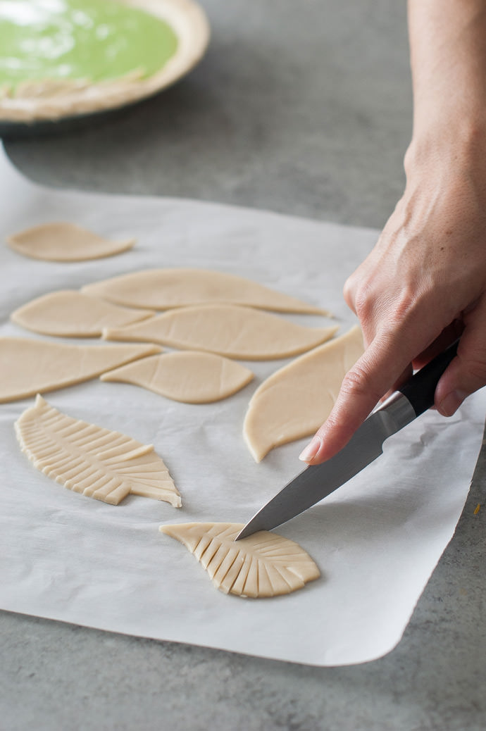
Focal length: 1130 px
Between the scored dough leaf at pixel column 92, row 457 and the paring knife at pixel column 355, row 448, the distance is 12.0 centimeters.
From where the picture was taken, the scored dough leaf at pixel column 92, row 457 is about 51.0 centimeters away.
Along the camera's viewing axis, the paring knife is 47.9 centimeters out.
Measured from the camera, the pale beige dough at pixel column 194, row 291 is 60.9 centimeters away.
From the lens, point column 228, row 488 is about 50.0 centimeters away.
